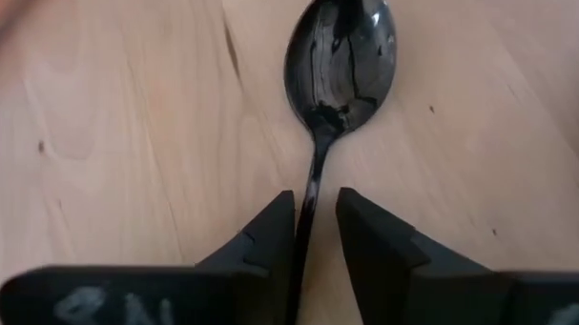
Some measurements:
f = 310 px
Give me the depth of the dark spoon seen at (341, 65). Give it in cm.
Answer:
9.7 centimetres
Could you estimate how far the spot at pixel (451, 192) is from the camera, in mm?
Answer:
97 millimetres
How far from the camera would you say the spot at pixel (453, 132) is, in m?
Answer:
0.100 metres
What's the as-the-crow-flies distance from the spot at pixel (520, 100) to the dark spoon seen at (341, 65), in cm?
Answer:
6.0 centimetres
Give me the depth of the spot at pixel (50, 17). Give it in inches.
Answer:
4.9 inches
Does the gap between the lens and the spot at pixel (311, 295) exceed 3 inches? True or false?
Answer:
True
